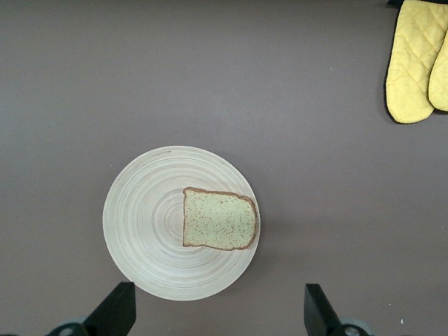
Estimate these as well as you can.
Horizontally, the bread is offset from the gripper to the left.
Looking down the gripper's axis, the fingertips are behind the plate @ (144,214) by 0.399 m.
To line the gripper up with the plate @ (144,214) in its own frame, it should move 0.178 m to the left and 0.040 m down.
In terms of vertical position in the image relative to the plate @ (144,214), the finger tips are further down.
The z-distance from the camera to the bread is 0.535 m.
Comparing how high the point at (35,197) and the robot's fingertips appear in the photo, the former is higher.
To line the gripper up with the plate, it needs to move 0.178 m to the left.
